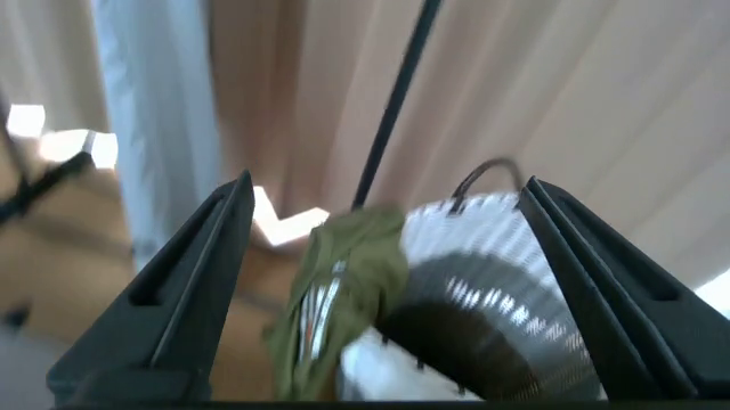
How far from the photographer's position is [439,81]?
0.73m

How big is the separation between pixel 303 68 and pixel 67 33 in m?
0.46

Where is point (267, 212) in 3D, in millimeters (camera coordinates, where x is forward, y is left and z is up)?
(985, 250, -17)

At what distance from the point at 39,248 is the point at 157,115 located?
0.58 m

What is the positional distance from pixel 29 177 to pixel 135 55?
2.446 feet

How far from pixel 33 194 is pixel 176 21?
2.371ft

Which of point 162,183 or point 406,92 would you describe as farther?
point 406,92

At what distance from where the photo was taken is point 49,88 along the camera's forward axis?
0.82 m

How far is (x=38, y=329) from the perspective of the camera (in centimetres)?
66.6

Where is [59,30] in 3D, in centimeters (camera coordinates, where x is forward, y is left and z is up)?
(71.0, 58.3, 34.1)

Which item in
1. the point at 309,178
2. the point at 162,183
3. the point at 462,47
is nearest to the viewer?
the point at 162,183

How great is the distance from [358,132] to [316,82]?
14.3 centimetres

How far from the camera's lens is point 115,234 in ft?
2.70

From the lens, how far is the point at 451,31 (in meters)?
0.66

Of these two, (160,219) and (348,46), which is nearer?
(160,219)

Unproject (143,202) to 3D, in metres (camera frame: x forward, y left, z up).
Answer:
(0.471, 0.279, 0.005)

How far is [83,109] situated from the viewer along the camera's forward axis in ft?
2.78

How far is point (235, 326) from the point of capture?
77.5 centimetres

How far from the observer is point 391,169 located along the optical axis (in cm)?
89.9

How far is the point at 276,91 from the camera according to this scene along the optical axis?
79.6cm

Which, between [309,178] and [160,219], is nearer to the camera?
[160,219]

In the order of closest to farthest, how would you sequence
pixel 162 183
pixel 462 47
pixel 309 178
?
pixel 162 183 → pixel 462 47 → pixel 309 178

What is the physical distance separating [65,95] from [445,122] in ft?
2.76
